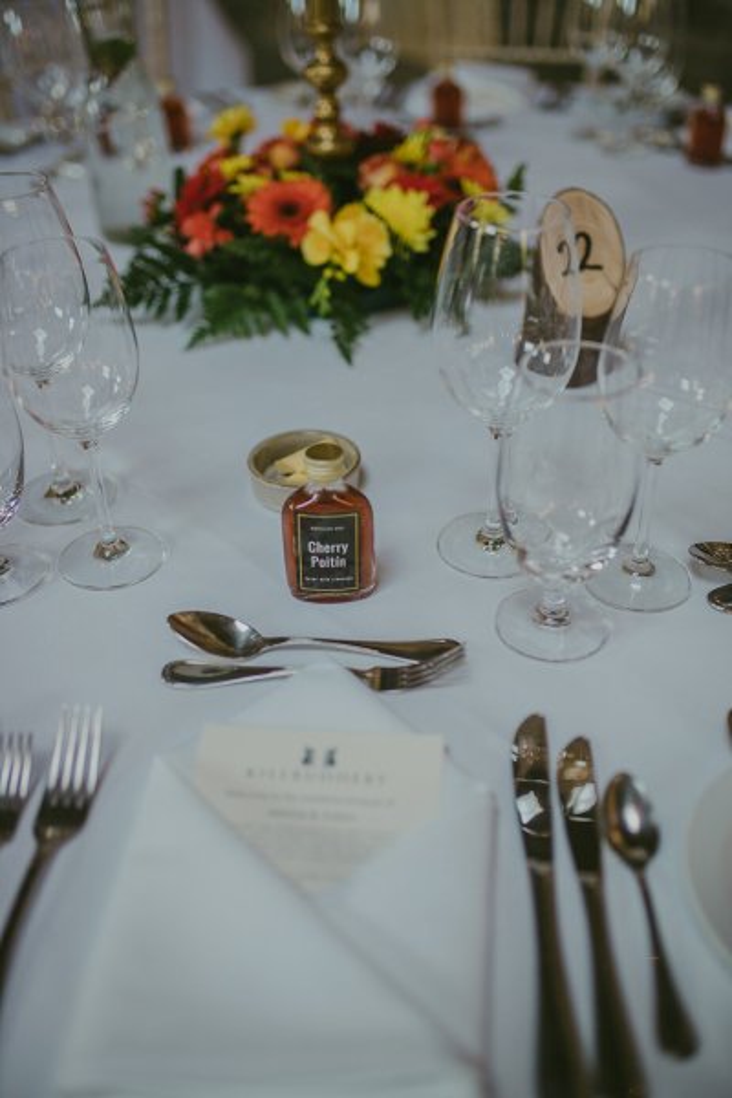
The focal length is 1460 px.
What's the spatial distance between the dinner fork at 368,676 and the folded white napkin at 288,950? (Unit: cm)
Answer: Approximately 20.1 centimeters
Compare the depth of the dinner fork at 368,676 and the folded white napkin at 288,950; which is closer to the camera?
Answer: The folded white napkin
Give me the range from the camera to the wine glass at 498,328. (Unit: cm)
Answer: Approximately 91.6 centimeters
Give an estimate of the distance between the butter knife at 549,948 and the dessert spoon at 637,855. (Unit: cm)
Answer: Approximately 7.2 centimeters
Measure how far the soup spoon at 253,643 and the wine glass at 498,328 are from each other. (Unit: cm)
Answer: Approximately 25.3 centimeters
